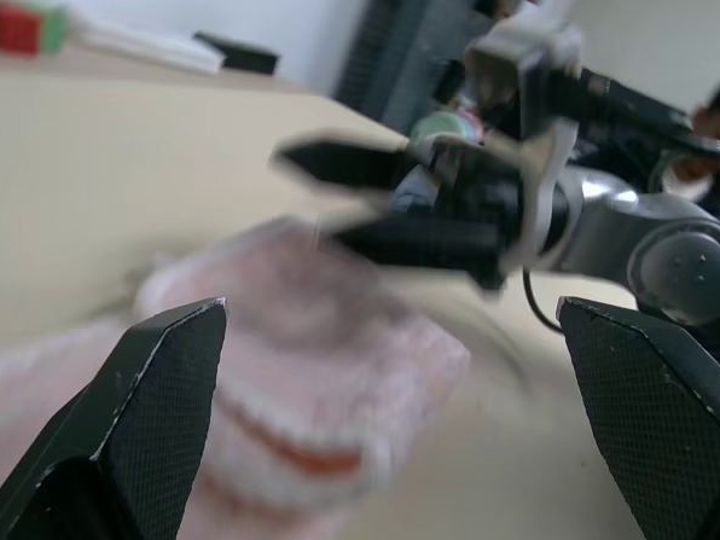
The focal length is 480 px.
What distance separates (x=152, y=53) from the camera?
640 mm

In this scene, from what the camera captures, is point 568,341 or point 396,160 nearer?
point 568,341

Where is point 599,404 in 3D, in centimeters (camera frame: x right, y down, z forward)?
(4.4, 2.4, 8.6)

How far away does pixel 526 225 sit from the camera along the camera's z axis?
0.226 meters

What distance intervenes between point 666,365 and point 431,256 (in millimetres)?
126

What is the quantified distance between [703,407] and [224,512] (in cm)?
13.3

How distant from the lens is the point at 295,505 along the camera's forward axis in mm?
153

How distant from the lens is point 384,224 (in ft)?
0.604

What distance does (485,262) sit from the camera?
20.4 cm

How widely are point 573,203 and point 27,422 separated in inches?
9.85

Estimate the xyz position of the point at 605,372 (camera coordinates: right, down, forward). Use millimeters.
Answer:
(44, 18, 84)

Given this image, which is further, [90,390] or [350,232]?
[350,232]

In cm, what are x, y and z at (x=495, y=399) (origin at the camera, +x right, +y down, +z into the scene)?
(7.7, 7.3, 26.9)

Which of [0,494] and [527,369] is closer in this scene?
[0,494]

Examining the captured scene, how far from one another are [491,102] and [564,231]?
81 mm

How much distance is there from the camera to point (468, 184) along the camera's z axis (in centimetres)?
21.8

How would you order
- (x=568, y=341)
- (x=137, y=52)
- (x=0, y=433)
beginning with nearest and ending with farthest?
(x=568, y=341) < (x=0, y=433) < (x=137, y=52)

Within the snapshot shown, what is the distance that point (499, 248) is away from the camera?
205 millimetres

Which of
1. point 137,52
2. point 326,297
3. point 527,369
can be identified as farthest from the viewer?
point 137,52

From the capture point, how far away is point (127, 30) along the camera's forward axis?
0.606m

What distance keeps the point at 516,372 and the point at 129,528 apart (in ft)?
0.922

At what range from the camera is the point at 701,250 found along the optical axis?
0.251 meters
